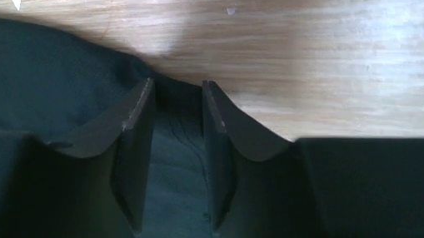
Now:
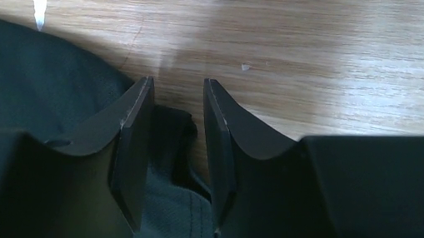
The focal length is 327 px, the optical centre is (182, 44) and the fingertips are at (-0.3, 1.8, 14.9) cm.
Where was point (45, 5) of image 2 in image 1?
out of view
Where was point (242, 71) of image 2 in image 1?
[229, 15]
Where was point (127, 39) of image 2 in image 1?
[104, 2]
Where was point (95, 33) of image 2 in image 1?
[72, 2]
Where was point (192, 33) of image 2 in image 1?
out of view
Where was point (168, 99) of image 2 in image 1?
[158, 57]
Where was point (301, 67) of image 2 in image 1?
[289, 1]
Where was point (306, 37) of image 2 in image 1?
out of view
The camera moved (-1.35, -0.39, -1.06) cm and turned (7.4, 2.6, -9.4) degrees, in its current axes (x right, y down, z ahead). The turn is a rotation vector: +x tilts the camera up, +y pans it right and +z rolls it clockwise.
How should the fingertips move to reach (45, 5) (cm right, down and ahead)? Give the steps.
In image 1: out of view, so can't triangulate
Depth: about 17.9 cm
Right of the camera = (x - centre x) * depth / focal length = (45 - 182) * 17.9 / 327 = -7.5 cm
Down from the camera = (y - centre y) * depth / focal length = (5 - 44) * 17.9 / 327 = -2.1 cm
Offset = (right, down, depth) - fingertips = (-7.5, -2.1, 17.9) - (-0.3, 1.8, 14.9) = (-7.2, -3.9, 3.0) cm
Is that point where the fingertips would close? no
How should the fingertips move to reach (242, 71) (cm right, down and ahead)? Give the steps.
In image 1: (229, 15)
Lens distortion: small
With the camera's turn undone = (229, 15) rotated by (-7.4, -2.6, 9.4) degrees = (215, 64)
Parallax in x = 215 - 242 = -27 px
Pixels from centre = 215 - 182 = 33 px
Depth = (focal length * move right - pixels from centre * move ahead) / parallax = (327 * (-1.35) - 33 * (-1.06)) / (-27) = (-441.45 - (-34.98)) / (-27) = -406.47 / (-27) = 15.1 cm
Right of the camera = (x - centre x) * depth / focal length = (242 - 182) * 15.1 / 327 = 2.8 cm
Down from the camera = (y - centre y) * depth / focal length = (71 - 44) * 15.1 / 327 = 1.2 cm
Offset = (right, down, depth) - fingertips = (2.8, 1.2, 15.1) - (-0.3, 1.8, 14.9) = (3.1, -0.6, 0.2) cm
Is that point where the fingertips would close? maybe
